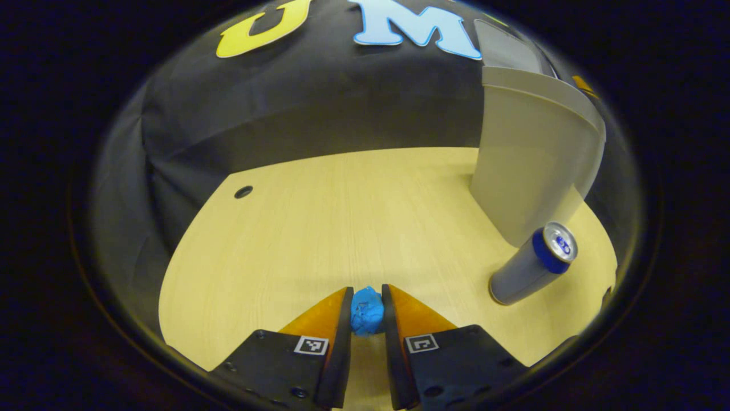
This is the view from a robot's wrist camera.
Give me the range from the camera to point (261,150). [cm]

Maybe 46.2 centimeters.

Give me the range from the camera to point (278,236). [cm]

Maybe 27.9 centimeters.

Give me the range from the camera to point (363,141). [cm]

Maybe 47.3 centimeters.

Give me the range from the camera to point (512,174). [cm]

Maybe 20.2 centimeters.

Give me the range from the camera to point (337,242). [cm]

Maybe 26.5 centimeters.

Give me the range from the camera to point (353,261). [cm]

Maybe 23.7 centimeters.

